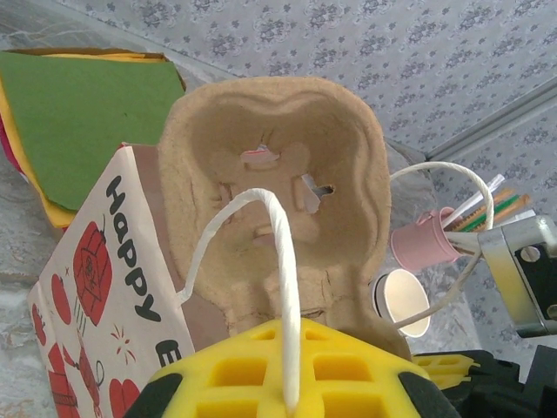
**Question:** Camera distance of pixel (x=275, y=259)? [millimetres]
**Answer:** Depth: 169mm.

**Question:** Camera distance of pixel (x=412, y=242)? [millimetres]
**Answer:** Depth: 640mm.

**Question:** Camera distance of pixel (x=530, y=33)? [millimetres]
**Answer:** Depth: 621mm.

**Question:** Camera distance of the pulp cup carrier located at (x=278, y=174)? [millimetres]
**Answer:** Depth: 192mm.

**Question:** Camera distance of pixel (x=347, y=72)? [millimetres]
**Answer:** Depth: 668mm.

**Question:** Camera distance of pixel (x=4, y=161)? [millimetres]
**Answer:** Depth: 364mm.

